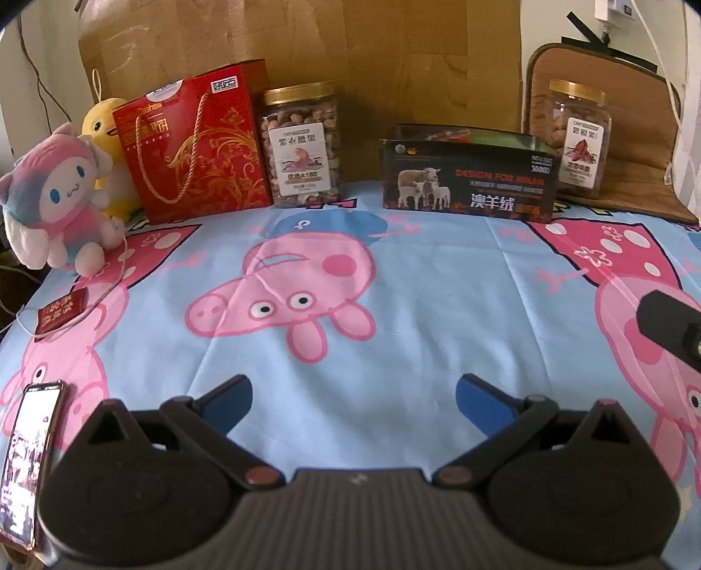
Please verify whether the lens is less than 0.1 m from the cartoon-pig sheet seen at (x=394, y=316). nope
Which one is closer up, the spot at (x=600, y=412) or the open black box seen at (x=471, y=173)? the spot at (x=600, y=412)
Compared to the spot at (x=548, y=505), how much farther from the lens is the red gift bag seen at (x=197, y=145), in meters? approximately 0.29 m
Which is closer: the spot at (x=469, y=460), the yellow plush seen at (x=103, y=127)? the spot at (x=469, y=460)
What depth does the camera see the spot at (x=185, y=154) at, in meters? approximately 0.34 m
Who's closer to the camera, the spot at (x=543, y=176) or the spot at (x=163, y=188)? the spot at (x=543, y=176)
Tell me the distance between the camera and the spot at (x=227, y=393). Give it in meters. approximately 0.11 m
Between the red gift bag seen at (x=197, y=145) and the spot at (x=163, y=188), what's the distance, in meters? approximately 0.08 m
